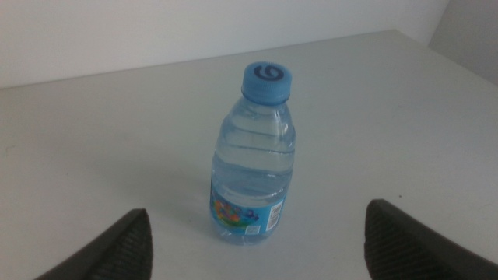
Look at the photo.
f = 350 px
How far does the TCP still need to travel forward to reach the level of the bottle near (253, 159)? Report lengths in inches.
Roughly 5.2 in.

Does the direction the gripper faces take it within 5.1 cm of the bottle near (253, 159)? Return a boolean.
True

